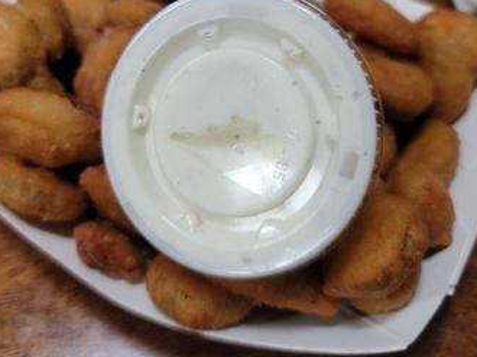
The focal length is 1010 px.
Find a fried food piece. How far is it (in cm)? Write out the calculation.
Location: (286, 292)
Opposite edges: (213, 279), (340, 302)
Size in pixels = sqrt((340 - 213)^2 + (302 - 279)^2) = 129 px
True size: about 3.3 cm
Depth = focal length * true size / size in pixels = 1010 * 3.3 / 129 = 25.8 cm
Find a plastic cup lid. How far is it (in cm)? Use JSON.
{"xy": [239, 132], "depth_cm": 25.9}
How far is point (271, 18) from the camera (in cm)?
26.3
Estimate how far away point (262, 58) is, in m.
0.27
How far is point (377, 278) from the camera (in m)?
0.25
